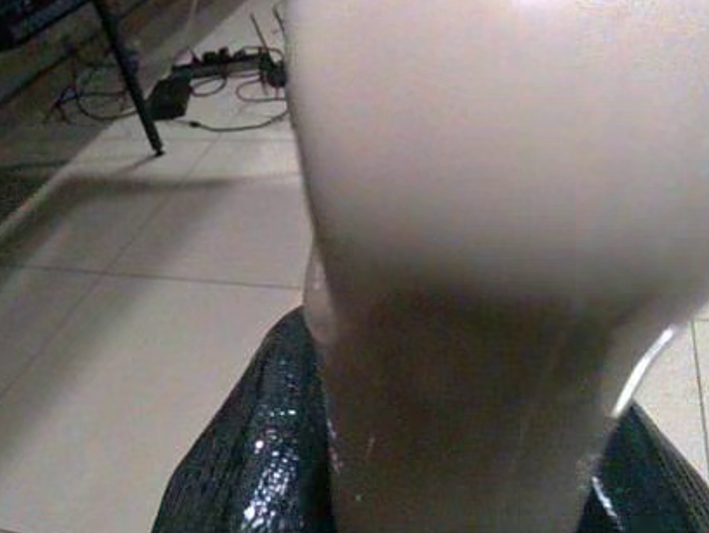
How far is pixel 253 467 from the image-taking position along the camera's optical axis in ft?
0.201

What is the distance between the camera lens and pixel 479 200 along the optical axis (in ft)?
0.198

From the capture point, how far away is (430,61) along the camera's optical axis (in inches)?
2.37

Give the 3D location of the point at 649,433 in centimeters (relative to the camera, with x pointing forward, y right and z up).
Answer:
(6.9, 2.9, -1.6)

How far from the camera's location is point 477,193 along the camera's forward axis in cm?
6.0

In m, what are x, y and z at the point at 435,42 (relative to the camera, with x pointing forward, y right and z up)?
(0.060, 0.007, 0.019)

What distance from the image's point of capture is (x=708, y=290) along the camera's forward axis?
0.070 metres

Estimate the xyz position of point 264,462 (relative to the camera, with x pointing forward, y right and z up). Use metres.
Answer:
(0.061, -0.008, -0.017)

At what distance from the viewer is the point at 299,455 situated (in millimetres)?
60

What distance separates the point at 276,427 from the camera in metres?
0.063

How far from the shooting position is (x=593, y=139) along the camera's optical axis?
0.059 m

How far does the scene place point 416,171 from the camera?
0.061 meters
